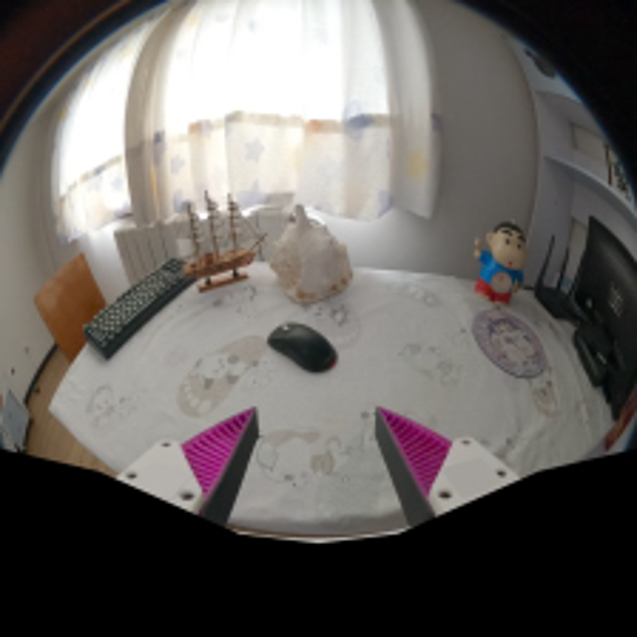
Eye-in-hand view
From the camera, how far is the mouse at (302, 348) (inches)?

Looks like 16in.

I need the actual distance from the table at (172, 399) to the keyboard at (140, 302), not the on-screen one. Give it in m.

About 0.28m apart.

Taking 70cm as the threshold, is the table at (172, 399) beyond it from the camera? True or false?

false

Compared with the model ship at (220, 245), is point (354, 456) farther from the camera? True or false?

false

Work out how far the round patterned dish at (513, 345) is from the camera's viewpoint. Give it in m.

About 0.43m from the camera.

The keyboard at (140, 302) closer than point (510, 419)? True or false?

false

